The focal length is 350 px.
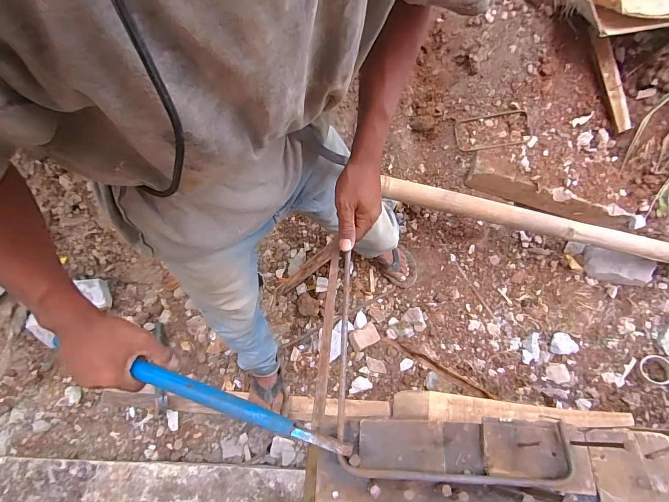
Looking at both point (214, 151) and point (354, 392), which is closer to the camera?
point (214, 151)

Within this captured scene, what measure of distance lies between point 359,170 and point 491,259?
928 millimetres

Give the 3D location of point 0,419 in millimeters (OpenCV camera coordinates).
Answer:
(-992, 506, 1077)

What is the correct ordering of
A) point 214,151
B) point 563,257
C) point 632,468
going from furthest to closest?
point 563,257
point 632,468
point 214,151

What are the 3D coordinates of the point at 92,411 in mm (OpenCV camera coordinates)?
(-728, 487, 1078)

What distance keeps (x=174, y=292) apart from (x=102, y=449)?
0.496 metres

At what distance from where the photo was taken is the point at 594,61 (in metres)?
1.173

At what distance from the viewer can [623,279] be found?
1.180 m

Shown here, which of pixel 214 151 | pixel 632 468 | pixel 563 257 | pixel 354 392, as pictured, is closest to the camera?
pixel 214 151

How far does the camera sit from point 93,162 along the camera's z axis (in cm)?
31.5

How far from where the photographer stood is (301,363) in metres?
1.133

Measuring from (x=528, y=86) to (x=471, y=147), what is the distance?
0.268 metres

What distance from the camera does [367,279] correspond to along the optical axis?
1.197 m

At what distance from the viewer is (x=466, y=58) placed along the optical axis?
3.913 feet

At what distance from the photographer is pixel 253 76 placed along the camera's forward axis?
243 mm

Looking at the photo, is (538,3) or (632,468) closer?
(632,468)

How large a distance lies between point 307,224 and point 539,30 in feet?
3.184

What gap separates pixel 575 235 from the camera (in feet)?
3.441

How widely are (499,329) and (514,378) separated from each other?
0.162 m

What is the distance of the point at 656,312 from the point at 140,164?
1.554m

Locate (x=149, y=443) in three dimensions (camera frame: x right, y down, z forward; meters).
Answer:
(-0.540, 0.568, 1.032)

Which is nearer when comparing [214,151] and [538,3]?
[214,151]

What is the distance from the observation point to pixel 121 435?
104.2 cm
